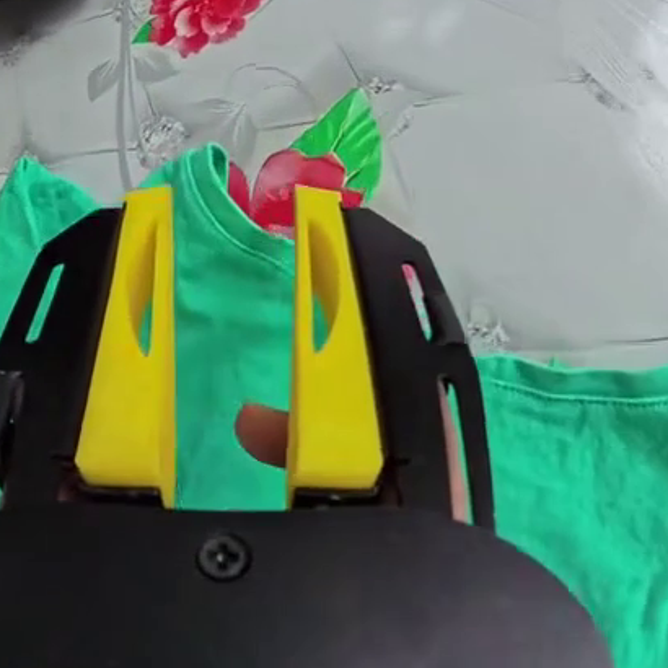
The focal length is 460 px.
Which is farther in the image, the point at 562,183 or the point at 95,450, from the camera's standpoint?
the point at 562,183

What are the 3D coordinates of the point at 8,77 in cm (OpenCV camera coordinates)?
(-26.7, -20.5, 27.2)

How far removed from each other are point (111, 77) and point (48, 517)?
0.303 meters

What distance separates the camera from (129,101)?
0.812ft

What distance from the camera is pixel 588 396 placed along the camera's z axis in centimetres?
19.3

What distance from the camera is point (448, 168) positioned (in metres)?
0.213

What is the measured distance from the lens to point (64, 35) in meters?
0.261

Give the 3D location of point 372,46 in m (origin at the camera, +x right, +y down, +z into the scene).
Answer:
(0.028, -0.151, 0.218)

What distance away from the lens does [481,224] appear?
0.211 m

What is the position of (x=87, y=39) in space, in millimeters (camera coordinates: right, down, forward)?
(-177, -214, 256)

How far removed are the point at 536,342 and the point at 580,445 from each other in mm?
50

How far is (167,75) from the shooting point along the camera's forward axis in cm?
24.2

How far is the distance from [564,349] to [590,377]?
0.018 m

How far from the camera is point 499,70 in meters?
0.207

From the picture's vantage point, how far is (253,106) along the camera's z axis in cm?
23.1

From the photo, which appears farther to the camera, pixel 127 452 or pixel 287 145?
pixel 287 145

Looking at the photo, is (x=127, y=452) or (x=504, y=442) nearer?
(x=127, y=452)

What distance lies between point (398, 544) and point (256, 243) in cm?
18.2

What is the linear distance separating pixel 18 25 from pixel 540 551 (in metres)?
0.524

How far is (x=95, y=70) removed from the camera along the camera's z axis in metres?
0.254

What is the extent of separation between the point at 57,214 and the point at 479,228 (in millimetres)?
241
